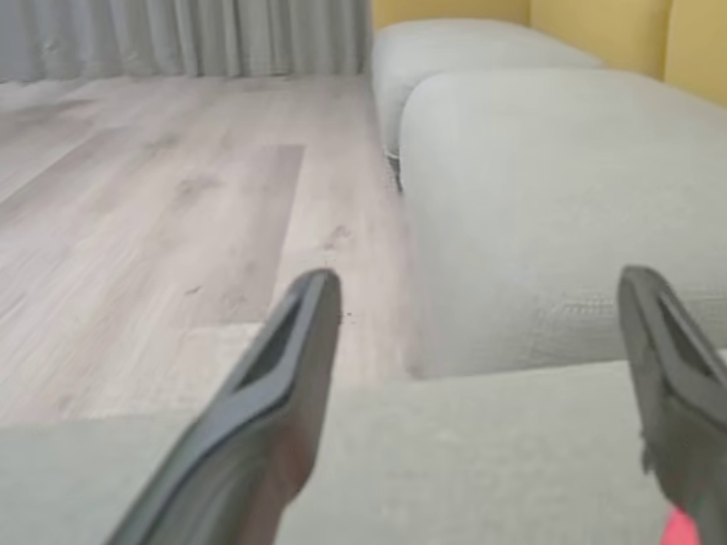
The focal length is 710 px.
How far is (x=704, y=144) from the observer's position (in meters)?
0.86

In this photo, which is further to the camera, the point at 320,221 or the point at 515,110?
the point at 320,221

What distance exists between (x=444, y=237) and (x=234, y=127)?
6.106 ft

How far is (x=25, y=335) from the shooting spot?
1261mm

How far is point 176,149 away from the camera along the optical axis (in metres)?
2.32

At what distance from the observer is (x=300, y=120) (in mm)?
2625

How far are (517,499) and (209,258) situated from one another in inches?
50.44

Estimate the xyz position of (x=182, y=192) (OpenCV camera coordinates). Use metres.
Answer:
(-0.461, -0.210, 1.914)

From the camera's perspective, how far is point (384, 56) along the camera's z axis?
7.010 ft

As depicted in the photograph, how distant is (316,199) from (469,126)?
2.728 feet

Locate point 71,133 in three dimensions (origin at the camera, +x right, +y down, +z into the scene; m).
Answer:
(-0.977, -0.476, 2.533)

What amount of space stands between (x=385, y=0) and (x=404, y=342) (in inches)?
73.38

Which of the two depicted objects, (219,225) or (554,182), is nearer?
(554,182)

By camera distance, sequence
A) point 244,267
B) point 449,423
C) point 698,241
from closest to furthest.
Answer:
point 449,423, point 698,241, point 244,267

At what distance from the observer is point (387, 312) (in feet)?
4.14

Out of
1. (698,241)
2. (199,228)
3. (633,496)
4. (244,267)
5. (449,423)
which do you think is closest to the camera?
(633,496)

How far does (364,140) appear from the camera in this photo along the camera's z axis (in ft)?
7.67

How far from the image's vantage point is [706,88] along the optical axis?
4.364ft

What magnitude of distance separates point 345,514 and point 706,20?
4.538ft

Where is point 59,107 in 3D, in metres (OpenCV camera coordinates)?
(-1.182, -0.655, 2.941)

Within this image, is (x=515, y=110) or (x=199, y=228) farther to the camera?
(x=199, y=228)

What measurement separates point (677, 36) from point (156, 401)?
1.27 metres

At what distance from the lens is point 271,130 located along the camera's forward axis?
98.85 inches
